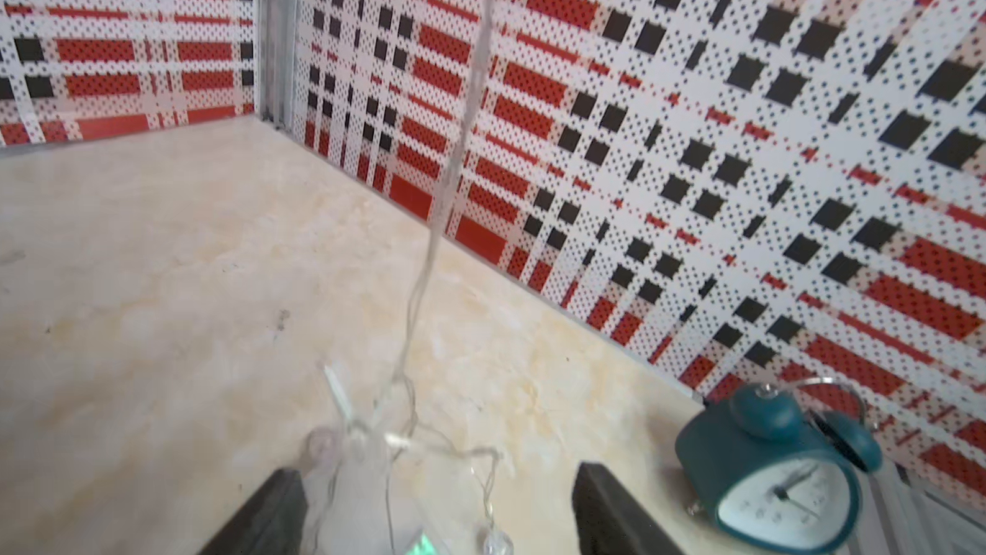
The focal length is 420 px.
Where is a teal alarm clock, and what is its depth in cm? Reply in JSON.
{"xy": [768, 461], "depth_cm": 24.7}
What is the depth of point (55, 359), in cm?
25.4
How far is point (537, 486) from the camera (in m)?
0.272
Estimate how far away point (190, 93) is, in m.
0.543
